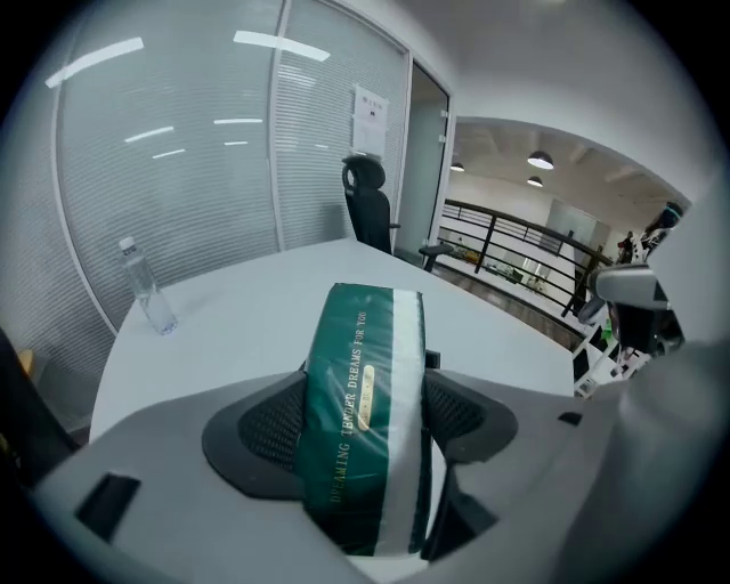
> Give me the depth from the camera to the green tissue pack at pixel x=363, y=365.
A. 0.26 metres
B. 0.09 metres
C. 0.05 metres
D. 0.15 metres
B
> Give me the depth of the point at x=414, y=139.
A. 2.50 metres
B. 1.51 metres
B
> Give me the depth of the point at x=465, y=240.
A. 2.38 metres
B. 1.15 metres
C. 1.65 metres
A
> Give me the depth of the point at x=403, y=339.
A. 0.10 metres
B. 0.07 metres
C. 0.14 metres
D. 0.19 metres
A
